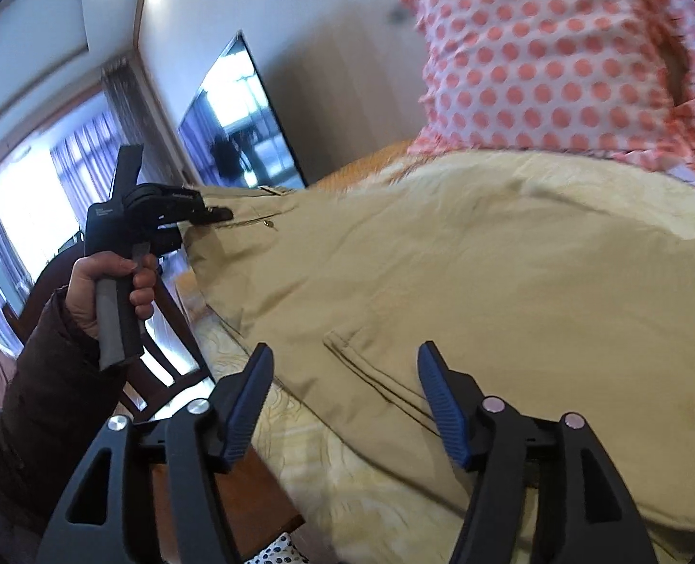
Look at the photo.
What's the distance from my viewpoint to the pants at column 468, row 270?
(A) 16.9 centimeters
(B) 27.6 centimeters
(A)
From where this photo was taken, how far away is the point at column 432, row 252?
(A) 19.1 centimeters
(B) 13.6 centimeters
(C) 27.0 centimeters
(D) 38.2 centimeters
(A)
dist the pants at column 468, row 270 to the pale yellow patterned bedspread at column 348, row 490?
(A) 6.3 centimeters
(B) 13.7 centimeters
(B)
For this image, determine the depth of the point at column 394, row 244.
(A) 12.3 centimeters
(B) 36.8 centimeters
(C) 21.3 centimeters
(D) 7.1 centimeters
(C)
Kindly provide the distance between the small button at column 267, row 224 and the point at column 456, row 140.
(A) 33.8 centimeters
(B) 22.7 centimeters
(A)
Guess how far the small button at column 267, row 224 is from the lens.
(A) 21.8 centimeters
(B) 48.2 centimeters
(C) 14.6 centimeters
(D) 32.4 centimeters
(D)
What is the distance between the camera and the pale yellow patterned bedspread at column 348, row 490?
(A) 9.8 centimeters
(B) 5.4 centimeters
(A)
